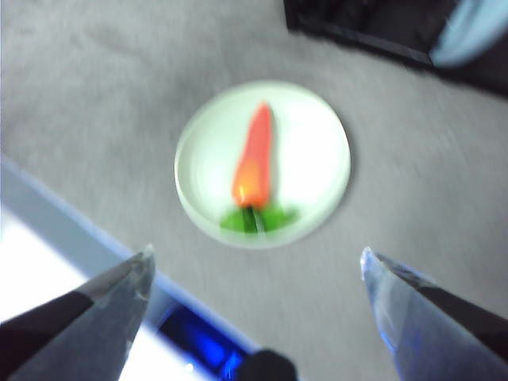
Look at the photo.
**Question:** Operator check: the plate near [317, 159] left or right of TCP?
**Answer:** right

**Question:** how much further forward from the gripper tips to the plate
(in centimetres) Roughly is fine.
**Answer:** approximately 28 centimeters

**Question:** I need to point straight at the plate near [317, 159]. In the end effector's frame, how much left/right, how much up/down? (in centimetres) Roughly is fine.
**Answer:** 7 centimeters to the right, 4 centimeters down

